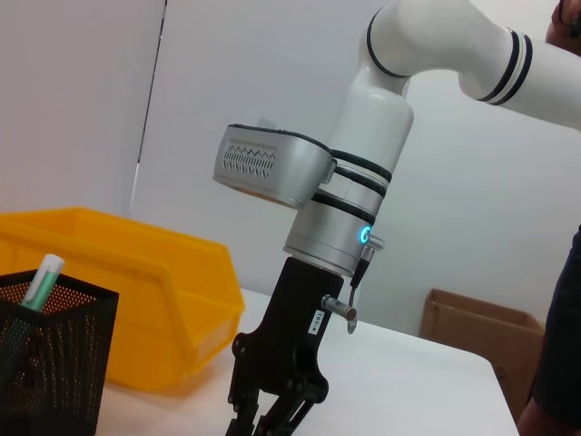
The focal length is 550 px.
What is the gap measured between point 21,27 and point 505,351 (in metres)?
2.272

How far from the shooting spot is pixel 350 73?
0.827 meters

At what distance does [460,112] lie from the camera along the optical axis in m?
2.580

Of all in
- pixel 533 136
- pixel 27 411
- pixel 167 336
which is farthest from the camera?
pixel 533 136

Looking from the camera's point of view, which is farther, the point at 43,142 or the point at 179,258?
the point at 43,142

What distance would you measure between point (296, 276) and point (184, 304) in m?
0.215

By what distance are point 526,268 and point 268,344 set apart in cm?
253.6

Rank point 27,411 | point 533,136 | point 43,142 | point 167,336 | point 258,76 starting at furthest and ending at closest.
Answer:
point 533,136, point 258,76, point 43,142, point 167,336, point 27,411

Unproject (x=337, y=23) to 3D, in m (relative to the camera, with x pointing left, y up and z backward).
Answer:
(-0.078, 0.292, -0.823)

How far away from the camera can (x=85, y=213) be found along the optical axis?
1.996 ft

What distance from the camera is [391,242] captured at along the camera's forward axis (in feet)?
8.926

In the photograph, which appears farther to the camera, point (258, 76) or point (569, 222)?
point (569, 222)

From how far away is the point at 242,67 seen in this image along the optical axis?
853 millimetres

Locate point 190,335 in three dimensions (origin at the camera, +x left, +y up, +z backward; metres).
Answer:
(0.077, -0.095, -0.456)

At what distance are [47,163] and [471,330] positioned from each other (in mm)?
2085

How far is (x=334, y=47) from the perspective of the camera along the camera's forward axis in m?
0.828

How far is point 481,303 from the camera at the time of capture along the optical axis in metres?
2.677

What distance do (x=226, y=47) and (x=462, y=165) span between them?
199.3 centimetres

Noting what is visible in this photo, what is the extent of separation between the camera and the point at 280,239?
87.8 centimetres

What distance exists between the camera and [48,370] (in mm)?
343

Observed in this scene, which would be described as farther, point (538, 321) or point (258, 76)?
point (538, 321)

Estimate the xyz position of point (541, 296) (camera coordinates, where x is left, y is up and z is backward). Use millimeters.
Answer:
(-1224, -363, -2660)

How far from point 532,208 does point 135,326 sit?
2.501 metres
